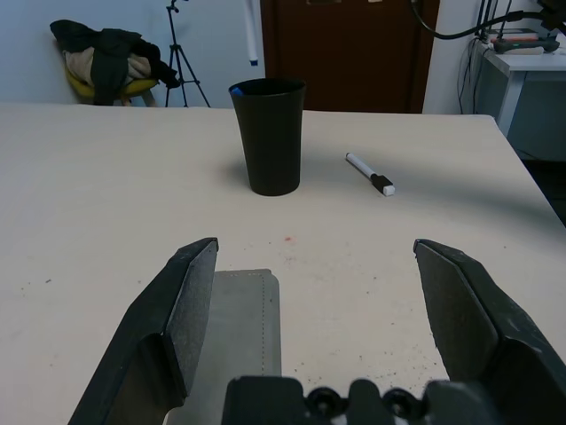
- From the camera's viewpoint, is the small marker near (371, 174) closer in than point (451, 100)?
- yes
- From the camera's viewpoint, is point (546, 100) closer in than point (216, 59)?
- yes
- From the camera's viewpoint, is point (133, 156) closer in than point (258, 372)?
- no
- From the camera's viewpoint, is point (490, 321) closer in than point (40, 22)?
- yes
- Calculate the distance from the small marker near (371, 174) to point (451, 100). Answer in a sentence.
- The estimated distance from point (451, 100) to the small marker near (371, 174) is 185.2 centimetres.
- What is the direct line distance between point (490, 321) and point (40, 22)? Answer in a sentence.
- The 3D distance between point (490, 321) and point (40, 22) comes to 192.1 centimetres.
